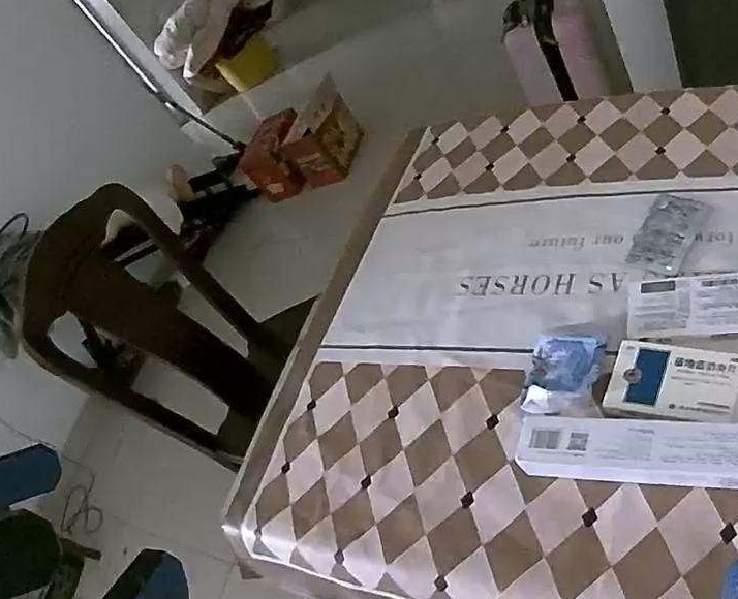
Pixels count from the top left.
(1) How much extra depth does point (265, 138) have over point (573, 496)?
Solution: 6.6 ft.
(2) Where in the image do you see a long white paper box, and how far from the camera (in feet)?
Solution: (641, 452), 1.6 ft
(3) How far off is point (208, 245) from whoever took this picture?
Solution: 8.9 ft.
